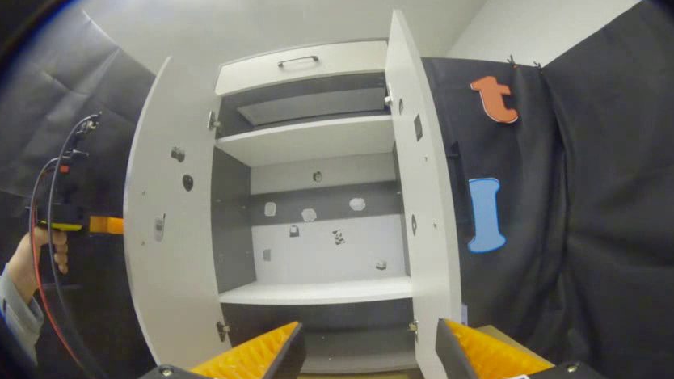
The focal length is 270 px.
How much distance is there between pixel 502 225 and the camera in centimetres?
87.6

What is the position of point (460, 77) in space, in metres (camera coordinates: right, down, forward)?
(0.561, -0.633, 1.035)

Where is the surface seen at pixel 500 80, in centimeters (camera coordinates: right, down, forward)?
(78.0, -65.4, 99.8)

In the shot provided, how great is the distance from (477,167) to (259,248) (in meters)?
0.89

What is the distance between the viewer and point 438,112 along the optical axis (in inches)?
39.07

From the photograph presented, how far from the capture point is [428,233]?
1.227 ft

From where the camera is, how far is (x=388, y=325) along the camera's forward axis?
80.1 centimetres

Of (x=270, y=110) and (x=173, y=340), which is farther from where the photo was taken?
(x=270, y=110)

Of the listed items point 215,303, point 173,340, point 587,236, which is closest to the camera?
point 173,340

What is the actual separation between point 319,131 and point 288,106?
0.23 m

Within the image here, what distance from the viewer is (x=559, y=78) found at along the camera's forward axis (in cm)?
81.6

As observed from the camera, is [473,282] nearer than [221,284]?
No

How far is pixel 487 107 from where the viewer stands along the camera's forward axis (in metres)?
0.97

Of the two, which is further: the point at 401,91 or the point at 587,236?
the point at 587,236

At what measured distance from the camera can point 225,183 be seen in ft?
2.34

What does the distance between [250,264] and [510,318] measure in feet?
3.60

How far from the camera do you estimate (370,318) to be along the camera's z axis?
813mm

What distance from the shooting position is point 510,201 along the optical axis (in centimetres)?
88.6

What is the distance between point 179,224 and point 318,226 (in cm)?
46.1

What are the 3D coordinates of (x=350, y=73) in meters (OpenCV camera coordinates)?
(0.026, -0.354, 0.633)

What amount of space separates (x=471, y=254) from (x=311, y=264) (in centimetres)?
60.9

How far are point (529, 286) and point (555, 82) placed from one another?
3.790ft

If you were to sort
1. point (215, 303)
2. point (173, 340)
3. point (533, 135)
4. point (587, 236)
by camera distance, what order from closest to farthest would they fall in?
point (173, 340), point (215, 303), point (587, 236), point (533, 135)
